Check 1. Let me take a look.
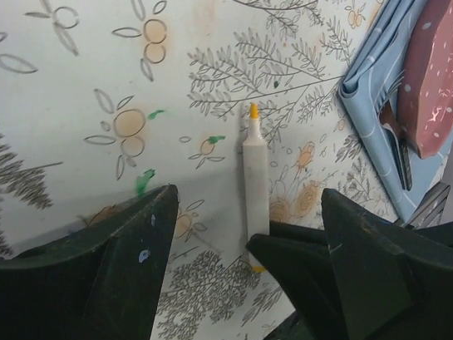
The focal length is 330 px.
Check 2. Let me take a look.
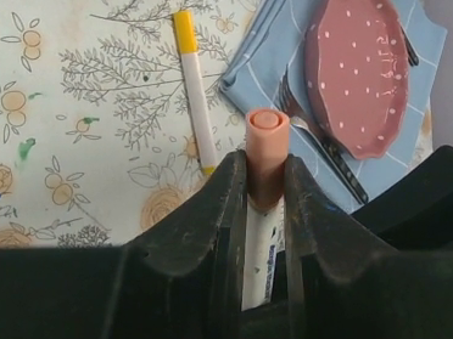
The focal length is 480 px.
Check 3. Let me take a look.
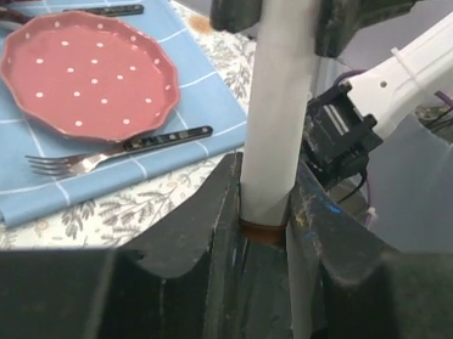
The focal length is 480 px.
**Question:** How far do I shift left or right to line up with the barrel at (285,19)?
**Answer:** 5 millimeters right

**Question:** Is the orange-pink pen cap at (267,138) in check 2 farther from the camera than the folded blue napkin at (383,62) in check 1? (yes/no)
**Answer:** no

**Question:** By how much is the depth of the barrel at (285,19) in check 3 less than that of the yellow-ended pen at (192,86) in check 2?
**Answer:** 256 millimeters

